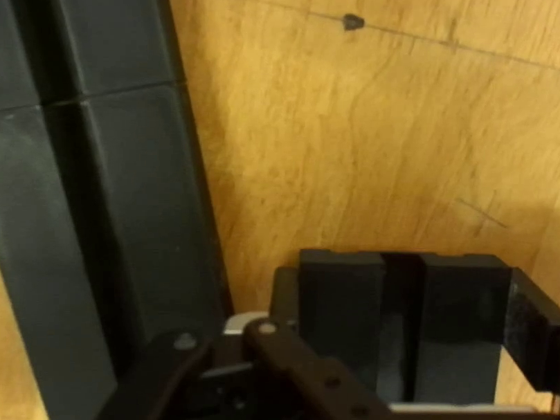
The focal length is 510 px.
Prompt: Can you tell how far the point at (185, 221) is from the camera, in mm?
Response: 148

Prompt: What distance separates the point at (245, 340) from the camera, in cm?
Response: 11.8

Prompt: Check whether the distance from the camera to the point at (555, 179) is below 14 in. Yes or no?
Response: yes

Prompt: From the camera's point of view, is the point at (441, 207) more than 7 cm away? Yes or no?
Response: yes

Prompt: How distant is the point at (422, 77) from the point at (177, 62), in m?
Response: 0.071

